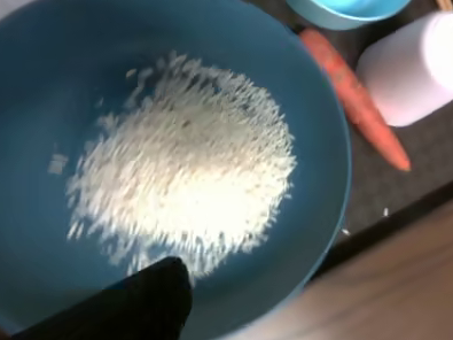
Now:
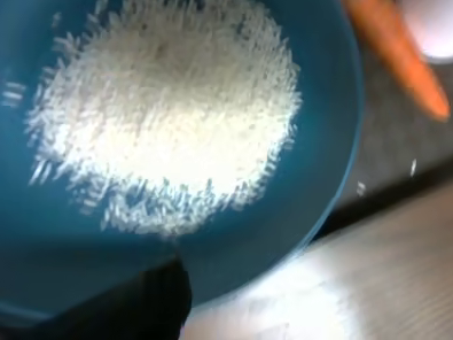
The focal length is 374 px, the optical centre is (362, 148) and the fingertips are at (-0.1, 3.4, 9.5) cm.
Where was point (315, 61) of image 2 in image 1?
[308, 130]
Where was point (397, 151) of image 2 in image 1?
[371, 201]
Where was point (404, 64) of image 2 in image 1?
[374, 130]
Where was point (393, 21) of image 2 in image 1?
[365, 97]
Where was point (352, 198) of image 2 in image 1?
[343, 238]
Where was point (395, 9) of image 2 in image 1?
[365, 90]
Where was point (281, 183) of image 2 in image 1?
[283, 230]
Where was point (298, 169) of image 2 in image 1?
[297, 218]
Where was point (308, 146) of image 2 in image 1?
[304, 198]
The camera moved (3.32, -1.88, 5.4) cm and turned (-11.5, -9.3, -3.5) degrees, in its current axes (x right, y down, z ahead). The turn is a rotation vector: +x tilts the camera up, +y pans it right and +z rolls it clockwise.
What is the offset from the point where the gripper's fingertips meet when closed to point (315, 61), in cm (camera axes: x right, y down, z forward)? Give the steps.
Same point in image 1: (308, 130)
Lens distortion: small
Corrected for the turn = (308, 130) rotated by (11.5, 9.3, 3.5) degrees = (372, 52)
Parallax in x = 372 - 315 = 57 px
Pixels from centre = 372 - 362 = 10 px
Depth = (focal length · move right - pixels from centre · move ahead) / parallax = (374 · 3.32 - 10 · 5.4) / 57 = (1241.68 - 54) / 57 = 1187.68 / 57 = 20.8 cm
Right of the camera = (x - centre x) · depth / focal length = (315 - 362) · 20.8 / 374 = -2.6 cm
Down from the camera = (y - centre y) · depth / focal length = (61 - 148) · 20.8 / 374 = -4.8 cm
From the fingertips = (right, down, depth) - fingertips = (-2.6, -4.8, 20.8) - (-0.1, 3.4, 9.5) = (-2.5, -8.2, 11.3) cm
Would the fingertips close on that exact spot? no
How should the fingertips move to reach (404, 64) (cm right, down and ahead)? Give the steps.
Same point in image 1: (374, 130)
Lens distortion: small
Corrected for the turn = (374, 130) rotated by (11.5, 9.3, 3.5) degrees = (441, 54)
Parallax in x = 441 - 404 = 37 px
Pixels from centre = 441 - 362 = 79 px
Depth = (focal length · move right - pixels from centre · move ahead) / parallax = (374 · 3.32 - 79 · 5.4) / 37 = (1241.68 - 426.6) / 37 = 815.08 / 37 = 22.0 cm
Right of the camera = (x - centre x) · depth / focal length = (404 - 362) · 22.0 / 374 = 2.5 cm
Down from the camera = (y - centre y) · depth / focal length = (64 - 148) · 22.0 / 374 = -4.9 cm
From the fingertips = (right, down, depth) - fingertips = (2.5, -4.9, 22.0) - (-0.1, 3.4, 9.5) = (2.6, -8.3, 12.5) cm
Would the fingertips close on that exact spot? no
